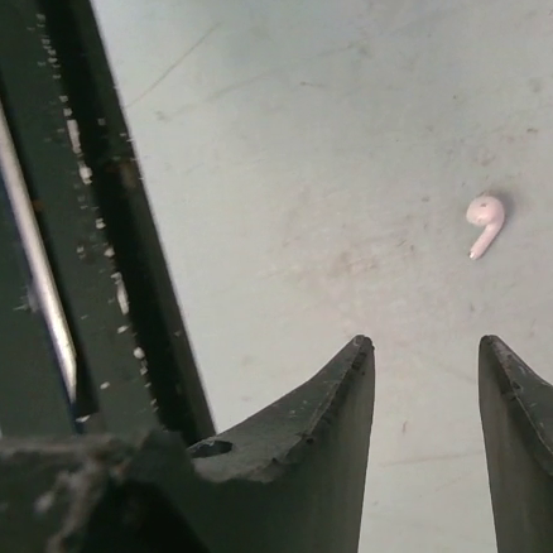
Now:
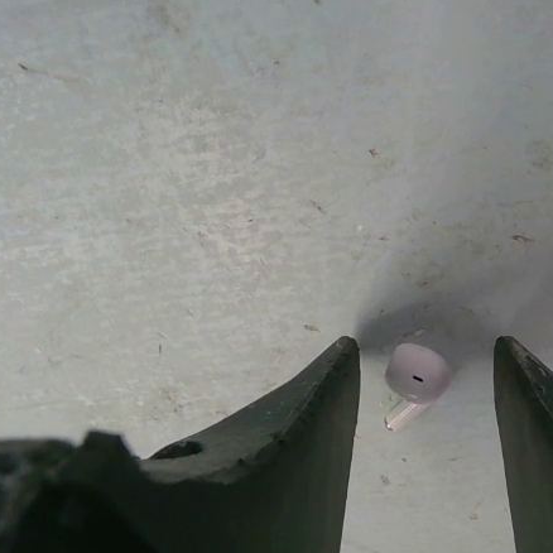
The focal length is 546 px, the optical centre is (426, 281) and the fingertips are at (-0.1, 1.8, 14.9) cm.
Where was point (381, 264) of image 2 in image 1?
[462, 156]
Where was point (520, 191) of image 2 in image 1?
[526, 104]
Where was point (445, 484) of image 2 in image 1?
[509, 307]
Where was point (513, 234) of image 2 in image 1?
[527, 128]
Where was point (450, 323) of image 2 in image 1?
[500, 185]
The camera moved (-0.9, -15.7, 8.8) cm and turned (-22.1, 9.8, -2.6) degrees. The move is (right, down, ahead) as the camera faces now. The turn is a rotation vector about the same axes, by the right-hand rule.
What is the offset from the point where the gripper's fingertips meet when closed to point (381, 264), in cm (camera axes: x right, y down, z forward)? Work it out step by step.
In image 1: (462, 156)
Lens distortion: small
With the camera's turn undone = (462, 156) rotated by (22.1, -9.8, 2.6) degrees = (377, -102)
Disparity in y = -102 − 264 = -366 px
Pixels from centre = -102 − 281 = -383 px
Depth = (focal length × move down − pixels from centre × move ahead) / disparity = (546 × (-15.7) − (-383) × 8.8) / (-366) = (-8572.2 − (-3370.4)) / (-366) = -5201.8 / (-366) = 14.2 cm
Right of the camera = (x − centre x) × depth / focal length = (381 − 426) × 14.2 / 546 = -1.2 cm
Down from the camera = (y − centre y) × depth / focal length = (264 − 281) × 14.2 / 546 = -0.4 cm
From the fingertips = (right, down, depth) − fingertips = (-1.2, -0.4, 14.2) − (-0.1, 1.8, 14.9) = (-1.1, -2.2, -0.7) cm
Would closing now pinch that exact spot? no
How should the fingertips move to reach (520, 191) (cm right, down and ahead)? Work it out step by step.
In image 1: (526, 104)
Lens distortion: small
With the camera's turn undone = (526, 104) rotated by (22.1, -9.8, 2.6) degrees = (458, -167)
Disparity in y = -167 − 191 = -358 px
Pixels from centre = -167 − 281 = -448 px
Depth = (focal length × move down − pixels from centre × move ahead) / disparity = (546 × (-15.7) − (-448) × 8.8) / (-358) = (-8572.2 − (-3942.4)) / (-358) = -4629.8 / (-358) = 12.9 cm
Right of the camera = (x − centre x) × depth / focal length = (520 − 426) × 12.9 / 546 = 2.2 cm
Down from the camera = (y − centre y) × depth / focal length = (191 − 281) × 12.9 / 546 = -2.1 cm
From the fingertips = (right, down, depth) − fingertips = (2.2, -2.1, 12.9) − (-0.1, 1.8, 14.9) = (2.3, -3.9, -2.0) cm
Would closing now pinch that exact spot? no
